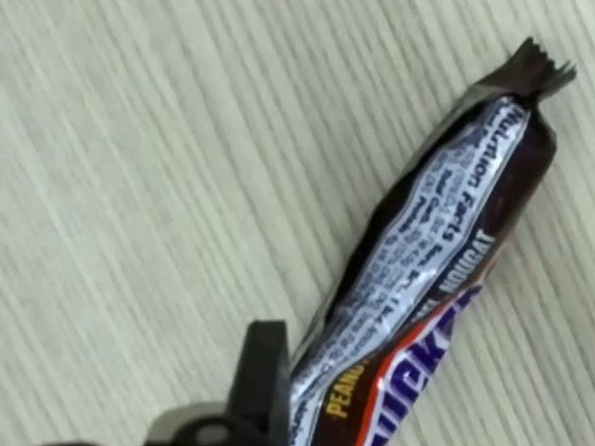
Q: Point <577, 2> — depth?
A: 19.8 centimeters.
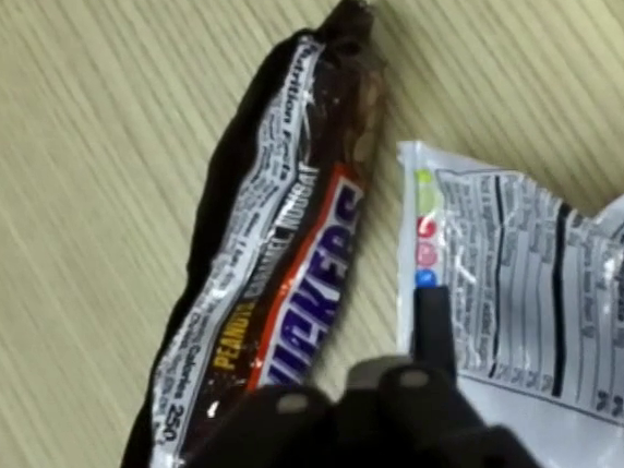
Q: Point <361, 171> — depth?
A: 19.5 centimeters.
